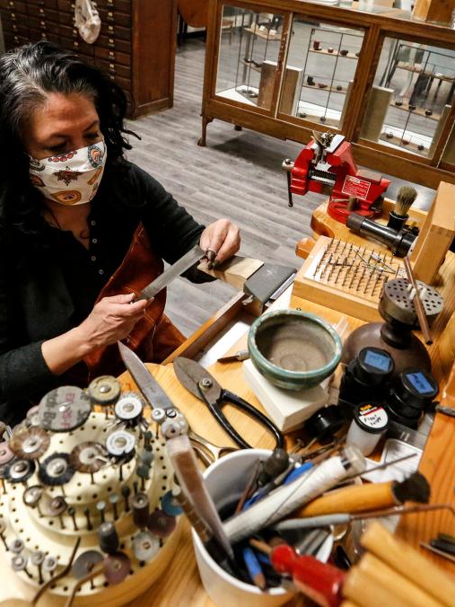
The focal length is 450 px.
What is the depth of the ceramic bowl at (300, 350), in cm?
83.7
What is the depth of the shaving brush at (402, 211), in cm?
133.2
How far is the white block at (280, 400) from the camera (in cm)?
77.9
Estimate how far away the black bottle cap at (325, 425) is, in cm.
77.5
